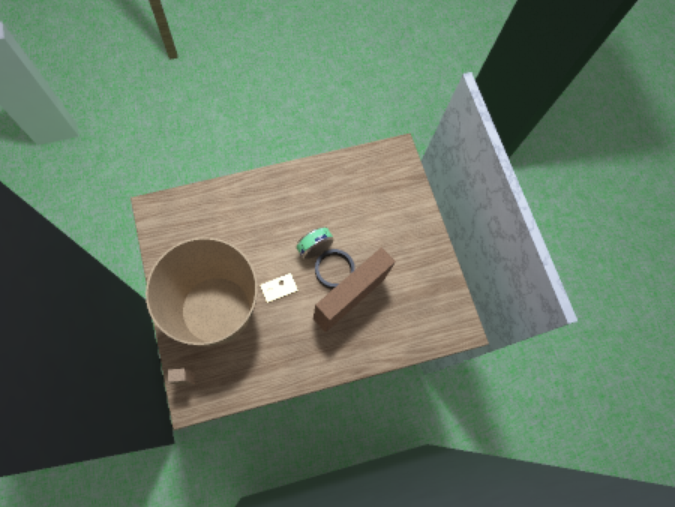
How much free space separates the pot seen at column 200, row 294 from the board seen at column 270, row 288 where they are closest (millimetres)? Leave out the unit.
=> 32
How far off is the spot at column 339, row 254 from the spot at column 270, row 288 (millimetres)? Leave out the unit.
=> 180
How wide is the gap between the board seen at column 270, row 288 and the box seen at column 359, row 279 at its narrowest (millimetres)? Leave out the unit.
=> 71
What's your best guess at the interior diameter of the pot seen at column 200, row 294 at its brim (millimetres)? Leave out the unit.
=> 207
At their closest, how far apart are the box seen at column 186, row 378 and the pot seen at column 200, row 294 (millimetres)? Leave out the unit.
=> 51
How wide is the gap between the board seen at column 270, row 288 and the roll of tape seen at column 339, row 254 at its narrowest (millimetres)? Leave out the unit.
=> 52
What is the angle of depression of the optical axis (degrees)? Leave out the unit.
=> 70
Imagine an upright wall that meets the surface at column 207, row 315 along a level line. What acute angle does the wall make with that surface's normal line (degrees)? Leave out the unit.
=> 0
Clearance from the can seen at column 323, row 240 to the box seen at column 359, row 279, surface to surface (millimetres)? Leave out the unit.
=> 98
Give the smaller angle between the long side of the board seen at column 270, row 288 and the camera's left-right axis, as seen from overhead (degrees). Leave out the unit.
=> 23
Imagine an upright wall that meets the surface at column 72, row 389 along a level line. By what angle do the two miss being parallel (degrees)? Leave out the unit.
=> 0
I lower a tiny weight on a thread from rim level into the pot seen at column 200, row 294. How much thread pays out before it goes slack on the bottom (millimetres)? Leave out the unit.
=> 179
